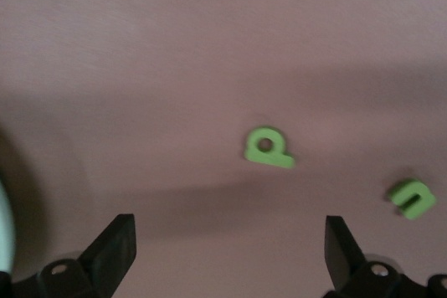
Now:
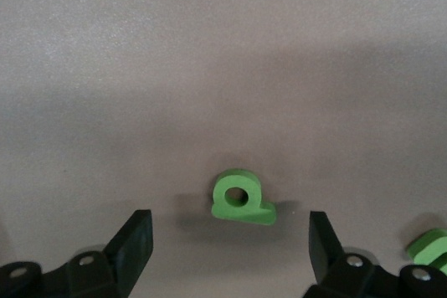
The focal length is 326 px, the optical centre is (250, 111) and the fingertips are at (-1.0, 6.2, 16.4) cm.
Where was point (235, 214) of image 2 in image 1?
[263, 158]
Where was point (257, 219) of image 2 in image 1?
[279, 163]
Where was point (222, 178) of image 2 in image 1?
[255, 131]
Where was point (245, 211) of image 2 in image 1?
[271, 157]
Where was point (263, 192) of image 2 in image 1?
[286, 144]
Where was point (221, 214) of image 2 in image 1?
[252, 157]
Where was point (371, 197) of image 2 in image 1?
[364, 151]
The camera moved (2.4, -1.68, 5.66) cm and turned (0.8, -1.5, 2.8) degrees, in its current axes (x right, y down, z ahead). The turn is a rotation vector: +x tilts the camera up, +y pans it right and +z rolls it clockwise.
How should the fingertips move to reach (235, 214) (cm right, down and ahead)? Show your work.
Match in image 1: (263, 158)
Lens distortion: small
Corrected for the turn = (263, 158) rotated by (-0.8, 1.5, -2.8) degrees = (274, 162)
Parallax in y = 162 - 214 = -52 px
Pixels from centre = 162 - 111 = 51 px
Depth = (focal length * move down - pixels from centre * move ahead) / parallax = (326 * (-1.68) - 51 * 5.66) / (-52) = (-547.68 - 288.66) / (-52) = -836.34 / (-52) = 16.1 cm
Right of the camera = (x - centre x) * depth / focal length = (235 - 250) * 16.1 / 326 = -0.7 cm
Down from the camera = (y - centre y) * depth / focal length = (214 - 111) * 16.1 / 326 = 5.1 cm
From the fingertips = (right, down, depth) - fingertips = (-0.7, 5.1, 16.1) - (-1.0, 6.2, 16.4) = (0.3, -1.1, -0.3) cm
Would closing now pinch that exact spot? maybe
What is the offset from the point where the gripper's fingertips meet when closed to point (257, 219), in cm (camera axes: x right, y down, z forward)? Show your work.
Match in image 1: (279, 163)
Lens distortion: small
Corrected for the turn = (279, 163) rotated by (-0.8, 1.5, -2.8) degrees = (290, 166)
Parallax in y = 166 - 219 = -53 px
Pixels from centre = 166 - 111 = 55 px
Depth = (focal length * move down - pixels from centre * move ahead) / parallax = (326 * (-1.68) - 55 * 5.66) / (-53) = (-547.68 - 311.3) / (-53) = -858.98 / (-53) = 16.2 cm
Right of the camera = (x - centre x) * depth / focal length = (257 - 250) * 16.2 / 326 = 0.3 cm
Down from the camera = (y - centre y) * depth / focal length = (219 - 111) * 16.2 / 326 = 5.4 cm
From the fingertips = (right, down, depth) - fingertips = (0.3, 5.4, 16.2) - (-1.0, 6.2, 16.4) = (1.3, -0.8, -0.2) cm
Would closing now pinch that exact spot? yes
